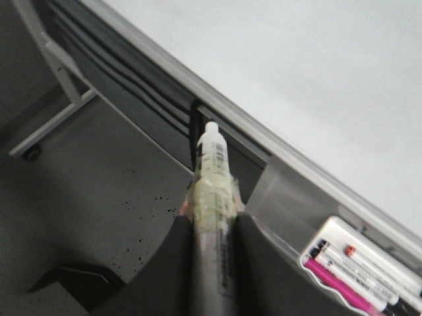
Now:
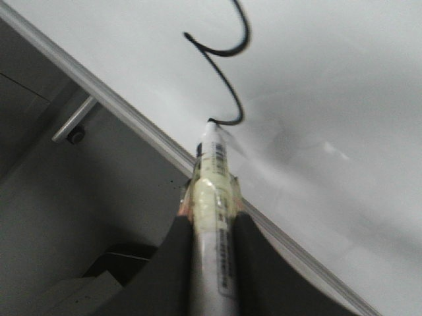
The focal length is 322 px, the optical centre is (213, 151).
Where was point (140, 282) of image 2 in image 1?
on the gripper
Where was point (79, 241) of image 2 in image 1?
[21, 259]
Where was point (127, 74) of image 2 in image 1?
[185, 41]
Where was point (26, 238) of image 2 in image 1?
out of view
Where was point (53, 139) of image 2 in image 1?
[10, 153]
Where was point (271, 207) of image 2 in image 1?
[269, 117]
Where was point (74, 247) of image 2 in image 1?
[14, 265]
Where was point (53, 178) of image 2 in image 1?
[1, 193]
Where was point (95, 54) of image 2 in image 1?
[162, 30]
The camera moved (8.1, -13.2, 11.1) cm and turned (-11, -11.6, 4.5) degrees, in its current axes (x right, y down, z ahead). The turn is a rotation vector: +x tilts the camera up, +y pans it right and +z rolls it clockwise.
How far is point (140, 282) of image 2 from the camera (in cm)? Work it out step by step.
In image 1: it moves with the camera, so can't triangulate
Depth by eye: about 7.4 cm
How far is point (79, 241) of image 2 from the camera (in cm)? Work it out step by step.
In image 1: (21, 259)
Lens distortion: small
Without the rotation = (21, 259) rotated by (11, 11.6, -4.5) degrees = (112, 198)
Disparity in y = 198 - 241 = -43 px
Pixels from centre = 198 - 151 = 47 px
Depth = (focal length * move down - pixels from centre * move ahead) / disparity = (322 * (-13.2) - 47 * 11.1) / (-43) = (-4250.4 - 521.7) / (-43) = -4772.1 / (-43) = 111.0 cm
